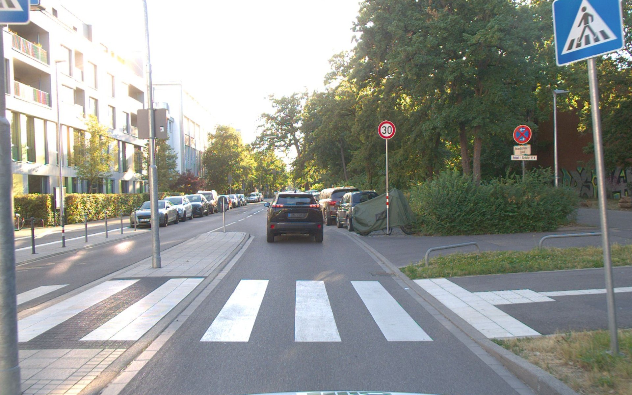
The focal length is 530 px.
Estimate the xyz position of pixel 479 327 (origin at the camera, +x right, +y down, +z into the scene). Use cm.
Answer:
(183, 147, 613)

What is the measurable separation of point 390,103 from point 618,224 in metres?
10.8

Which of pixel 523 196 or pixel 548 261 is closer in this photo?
pixel 548 261

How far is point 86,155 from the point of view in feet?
126

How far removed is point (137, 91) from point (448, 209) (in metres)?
50.3

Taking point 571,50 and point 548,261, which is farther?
point 548,261

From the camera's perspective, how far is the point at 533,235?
51.9 feet

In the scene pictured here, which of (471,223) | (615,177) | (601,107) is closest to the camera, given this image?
(471,223)

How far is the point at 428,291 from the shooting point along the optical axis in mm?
8607

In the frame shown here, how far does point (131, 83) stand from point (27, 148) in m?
23.3

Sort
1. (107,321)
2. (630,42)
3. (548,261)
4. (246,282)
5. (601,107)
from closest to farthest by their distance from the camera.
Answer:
(630,42)
(107,321)
(246,282)
(548,261)
(601,107)

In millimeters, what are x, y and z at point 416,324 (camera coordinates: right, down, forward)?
(1150, 1497, 6426)

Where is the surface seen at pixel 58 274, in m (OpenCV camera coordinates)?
(-5.56, 1.61, 11.23)

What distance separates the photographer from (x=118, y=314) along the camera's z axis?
6.79m

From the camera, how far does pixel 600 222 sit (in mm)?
18643

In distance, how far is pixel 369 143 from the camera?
33.0 metres

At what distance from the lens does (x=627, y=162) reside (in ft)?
104

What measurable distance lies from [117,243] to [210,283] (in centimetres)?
1129

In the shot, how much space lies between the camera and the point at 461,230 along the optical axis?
17.3m

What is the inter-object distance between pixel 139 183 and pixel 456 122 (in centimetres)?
4646

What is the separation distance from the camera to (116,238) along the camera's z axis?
2180 cm

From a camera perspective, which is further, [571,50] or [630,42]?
[571,50]

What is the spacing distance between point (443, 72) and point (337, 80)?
15.8 meters
